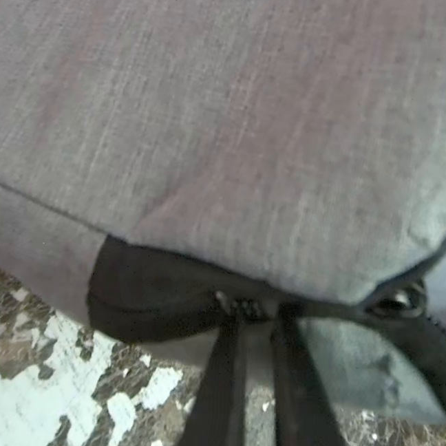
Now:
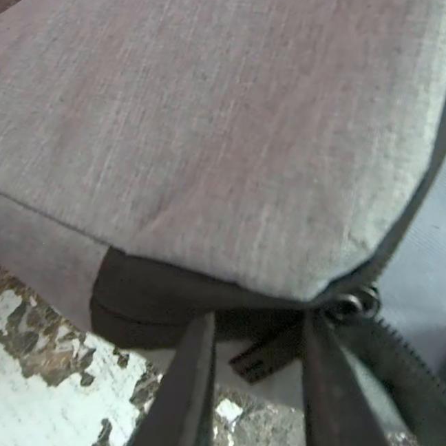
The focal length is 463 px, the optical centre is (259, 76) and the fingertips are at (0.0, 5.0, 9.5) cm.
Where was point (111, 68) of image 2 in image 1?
[104, 32]
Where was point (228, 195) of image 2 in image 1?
[254, 181]
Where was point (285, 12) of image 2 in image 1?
out of view
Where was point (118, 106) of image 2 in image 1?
[114, 75]
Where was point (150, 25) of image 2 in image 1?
out of view
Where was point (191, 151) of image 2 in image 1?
[205, 128]
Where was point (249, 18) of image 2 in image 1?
out of view
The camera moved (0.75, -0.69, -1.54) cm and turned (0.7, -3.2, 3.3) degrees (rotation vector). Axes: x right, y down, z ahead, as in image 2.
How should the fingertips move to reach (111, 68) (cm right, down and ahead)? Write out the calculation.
Same point in image 1: (104, 32)
Lens distortion: small, but non-square pixels can throw off triangulation
Depth ≈ 15.6 cm
Right of the camera = (x - centre x) · depth / focal length = (111 - 259) · 15.6 / 463 = -5.0 cm
Down from the camera = (y - centre y) · depth / focal length = (68 - 76) · 15.6 / 463 = -0.3 cm
From the fingertips = (right, down, depth) - fingertips = (-5.0, -0.3, 15.6) - (0.0, 5.0, 9.5) = (-5.0, -5.3, 6.1) cm
If I closed now, would that point be between the fingertips? no
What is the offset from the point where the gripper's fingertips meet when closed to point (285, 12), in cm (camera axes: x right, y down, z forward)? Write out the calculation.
Same point in image 1: out of view, so can't triangulate
Depth ≈ 12.1 cm
Right of the camera = (x - centre x) · depth / focal length = (285 - 259) · 12.1 / 463 = 0.7 cm
Down from the camera = (y - centre y) · depth / focal length = (12 - 76) · 12.1 / 463 = -1.7 cm
From the fingertips = (right, down, depth) - fingertips = (0.7, -1.7, 12.1) - (0.0, 5.0, 9.5) = (0.7, -6.7, 2.6) cm
If I closed now, would that point be between the fingertips? no
